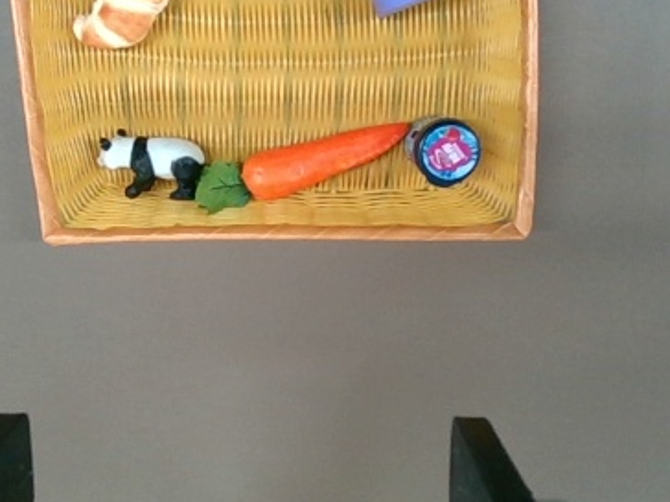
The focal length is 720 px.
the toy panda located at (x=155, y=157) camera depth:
22.9 inches
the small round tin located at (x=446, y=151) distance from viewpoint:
20.8 inches
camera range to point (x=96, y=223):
22.9 inches
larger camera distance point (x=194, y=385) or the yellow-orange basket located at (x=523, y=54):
point (x=194, y=385)
